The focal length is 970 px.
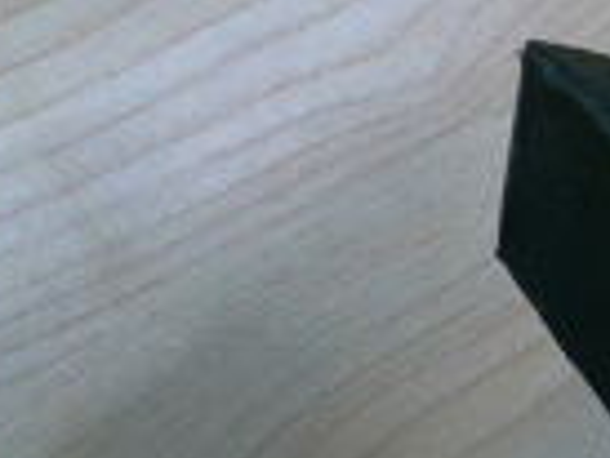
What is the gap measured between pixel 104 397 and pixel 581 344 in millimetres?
61

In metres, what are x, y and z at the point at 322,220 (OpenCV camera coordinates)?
(0.002, -0.001, 0.141)

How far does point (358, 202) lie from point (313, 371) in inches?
1.03

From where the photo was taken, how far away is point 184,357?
13.0 centimetres

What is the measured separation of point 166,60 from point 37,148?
0.082ft

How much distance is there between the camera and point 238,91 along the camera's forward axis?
0.149 meters

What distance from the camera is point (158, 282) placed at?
13.4 centimetres

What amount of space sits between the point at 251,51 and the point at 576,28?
53mm

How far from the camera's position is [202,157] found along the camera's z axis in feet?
0.469

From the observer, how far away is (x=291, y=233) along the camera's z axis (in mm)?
140

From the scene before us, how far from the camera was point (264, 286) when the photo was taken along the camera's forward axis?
136mm

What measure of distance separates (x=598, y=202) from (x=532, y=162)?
0.51 inches

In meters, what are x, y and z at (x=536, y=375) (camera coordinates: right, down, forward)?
(0.030, 0.019, 0.135)

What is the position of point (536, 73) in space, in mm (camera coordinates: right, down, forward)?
(23, -16, 102)

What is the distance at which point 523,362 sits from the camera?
0.136 metres

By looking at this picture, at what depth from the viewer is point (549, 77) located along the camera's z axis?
100mm

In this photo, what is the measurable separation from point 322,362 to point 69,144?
0.161 ft

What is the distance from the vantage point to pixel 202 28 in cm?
15.3
